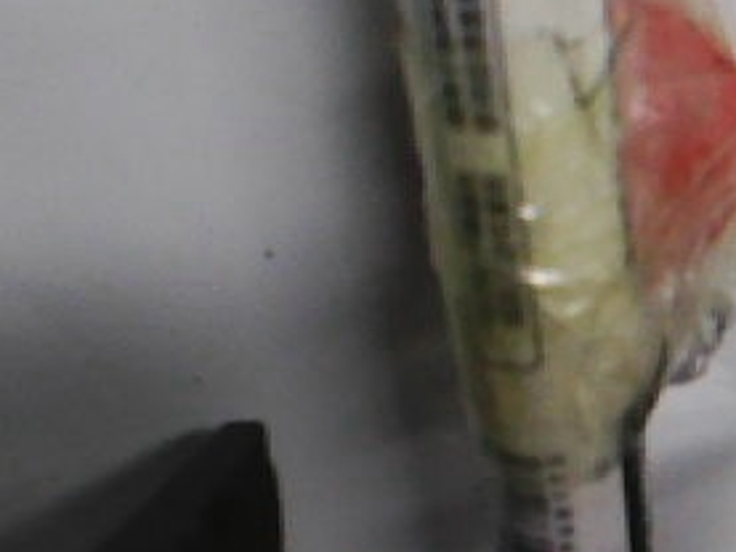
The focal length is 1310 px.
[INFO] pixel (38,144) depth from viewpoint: 11.5 cm.
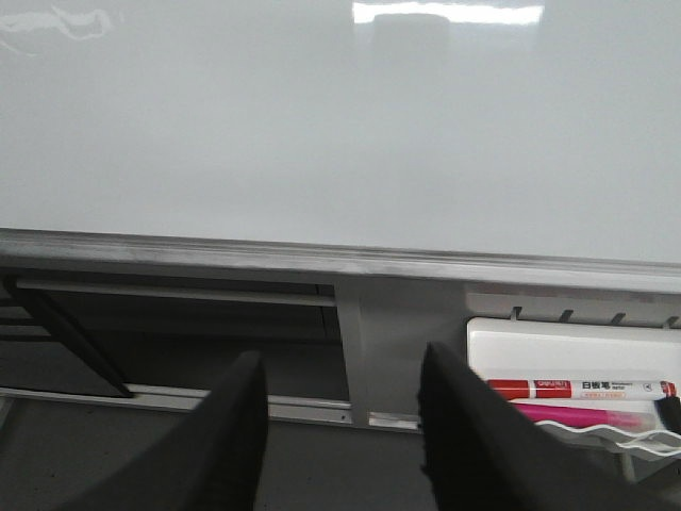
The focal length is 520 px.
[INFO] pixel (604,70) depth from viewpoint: 25.9 cm.
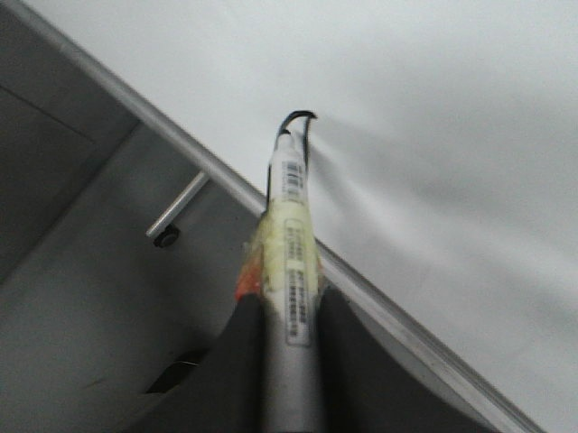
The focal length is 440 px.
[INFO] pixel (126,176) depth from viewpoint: 130.9 cm.
